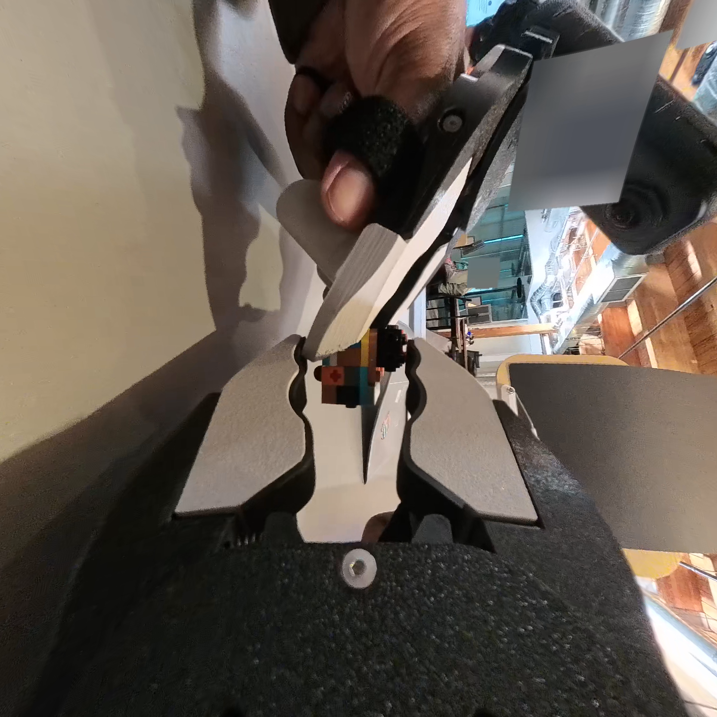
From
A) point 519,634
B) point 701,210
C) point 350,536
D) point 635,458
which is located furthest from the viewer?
point 635,458

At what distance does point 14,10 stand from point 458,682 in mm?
169

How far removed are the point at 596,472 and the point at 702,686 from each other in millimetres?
4878

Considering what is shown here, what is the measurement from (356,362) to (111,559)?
8.8 centimetres

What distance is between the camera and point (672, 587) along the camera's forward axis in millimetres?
3878

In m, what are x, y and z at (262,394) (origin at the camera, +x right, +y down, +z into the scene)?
(-0.029, 0.011, 0.092)

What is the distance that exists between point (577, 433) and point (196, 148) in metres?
0.618

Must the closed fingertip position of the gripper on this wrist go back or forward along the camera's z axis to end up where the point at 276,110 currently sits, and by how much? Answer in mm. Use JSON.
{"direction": "forward", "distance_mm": 39}

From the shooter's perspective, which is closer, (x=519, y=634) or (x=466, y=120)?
(x=519, y=634)

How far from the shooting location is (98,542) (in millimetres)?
56

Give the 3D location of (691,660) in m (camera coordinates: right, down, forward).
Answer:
(3.193, 2.896, 2.889)

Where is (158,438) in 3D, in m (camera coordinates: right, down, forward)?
(-0.069, 0.028, 0.104)

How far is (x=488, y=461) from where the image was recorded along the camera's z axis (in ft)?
0.242

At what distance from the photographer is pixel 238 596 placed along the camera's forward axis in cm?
4.6

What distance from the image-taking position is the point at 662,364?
3.734 meters

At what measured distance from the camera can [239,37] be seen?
6.13 inches

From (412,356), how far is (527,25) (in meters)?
0.144

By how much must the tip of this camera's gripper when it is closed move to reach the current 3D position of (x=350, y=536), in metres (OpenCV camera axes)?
(-0.006, 0.157, 0.107)

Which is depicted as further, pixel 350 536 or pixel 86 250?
pixel 350 536

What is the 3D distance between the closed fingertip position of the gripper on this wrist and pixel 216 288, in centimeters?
6.7

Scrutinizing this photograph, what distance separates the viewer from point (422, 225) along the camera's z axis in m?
0.103

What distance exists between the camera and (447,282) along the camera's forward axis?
12.832ft

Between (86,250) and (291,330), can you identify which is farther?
(291,330)

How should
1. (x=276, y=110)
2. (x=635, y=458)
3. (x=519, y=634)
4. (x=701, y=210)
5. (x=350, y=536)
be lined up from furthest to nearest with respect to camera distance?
(x=635, y=458) → (x=350, y=536) → (x=276, y=110) → (x=701, y=210) → (x=519, y=634)

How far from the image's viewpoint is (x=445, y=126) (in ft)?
0.315

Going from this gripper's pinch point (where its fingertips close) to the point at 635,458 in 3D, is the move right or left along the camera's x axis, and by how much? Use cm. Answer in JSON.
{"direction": "right", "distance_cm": 45.3}

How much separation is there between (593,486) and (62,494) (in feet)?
2.054
